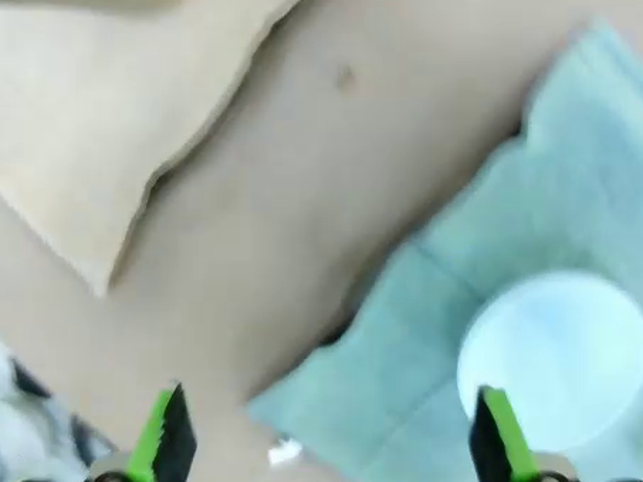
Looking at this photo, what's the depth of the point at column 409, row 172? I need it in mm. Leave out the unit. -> 302
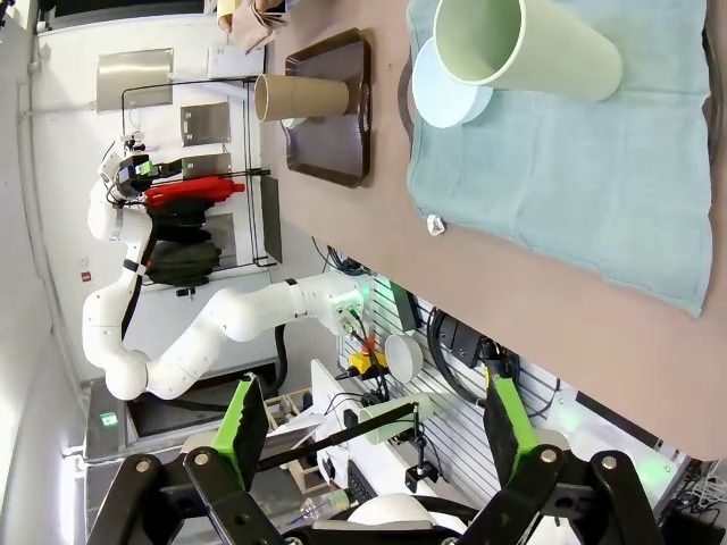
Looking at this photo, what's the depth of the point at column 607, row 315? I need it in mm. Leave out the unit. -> 359
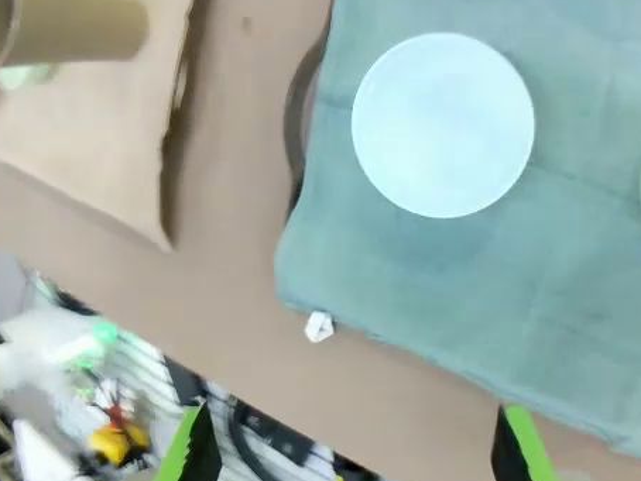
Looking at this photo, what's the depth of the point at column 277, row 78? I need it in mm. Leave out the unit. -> 407
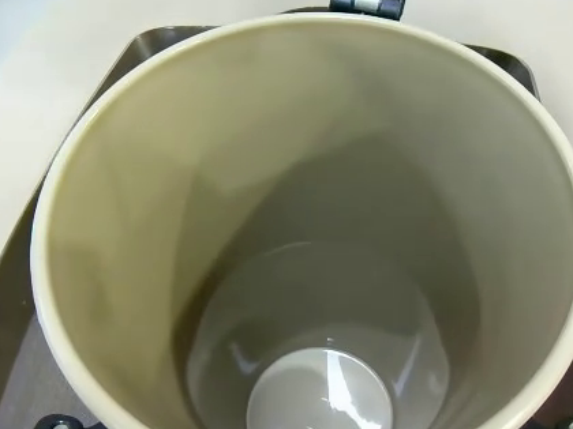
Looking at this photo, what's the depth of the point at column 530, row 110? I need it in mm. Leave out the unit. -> 101
